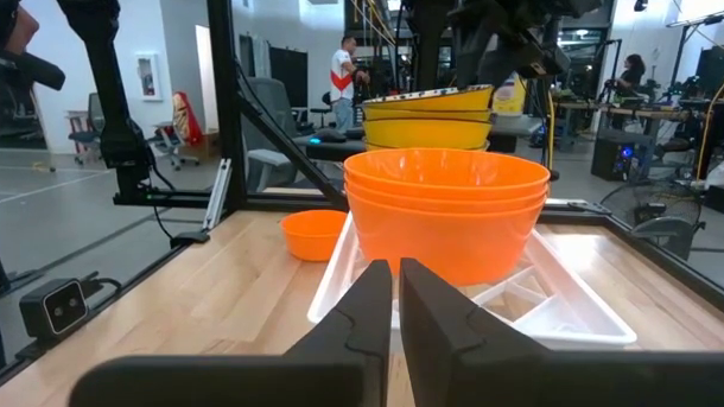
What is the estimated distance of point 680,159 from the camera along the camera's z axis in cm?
441.6

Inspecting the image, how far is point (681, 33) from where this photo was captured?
4.779m

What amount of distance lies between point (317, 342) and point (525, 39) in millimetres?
419

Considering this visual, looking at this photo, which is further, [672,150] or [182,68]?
[182,68]

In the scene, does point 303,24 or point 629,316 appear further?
point 303,24

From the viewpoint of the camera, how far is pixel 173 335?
39.5 centimetres

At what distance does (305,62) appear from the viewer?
5.904m

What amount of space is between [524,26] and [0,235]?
12.665 ft

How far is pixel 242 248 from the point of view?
614 millimetres

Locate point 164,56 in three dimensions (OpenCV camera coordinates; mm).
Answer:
(-2539, -1889, 4911)

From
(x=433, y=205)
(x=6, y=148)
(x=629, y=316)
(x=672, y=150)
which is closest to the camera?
(x=433, y=205)

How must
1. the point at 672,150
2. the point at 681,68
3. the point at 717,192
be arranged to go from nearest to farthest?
the point at 717,192
the point at 672,150
the point at 681,68

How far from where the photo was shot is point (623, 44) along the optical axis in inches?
201.82

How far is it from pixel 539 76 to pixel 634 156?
483.1cm

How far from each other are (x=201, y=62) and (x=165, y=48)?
1.637 ft

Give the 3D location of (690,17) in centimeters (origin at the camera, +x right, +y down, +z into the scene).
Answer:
(399.8, -226.8, 471.5)

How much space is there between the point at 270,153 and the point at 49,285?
1369 mm

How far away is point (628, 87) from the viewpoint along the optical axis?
4842 millimetres

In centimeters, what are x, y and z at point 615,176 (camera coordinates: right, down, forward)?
(290.9, -31.2, 441.0)

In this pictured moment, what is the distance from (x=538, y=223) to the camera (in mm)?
742

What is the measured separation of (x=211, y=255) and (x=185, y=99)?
489.3cm

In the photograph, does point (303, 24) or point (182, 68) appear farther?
point (303, 24)

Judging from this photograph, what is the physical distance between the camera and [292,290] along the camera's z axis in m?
0.487
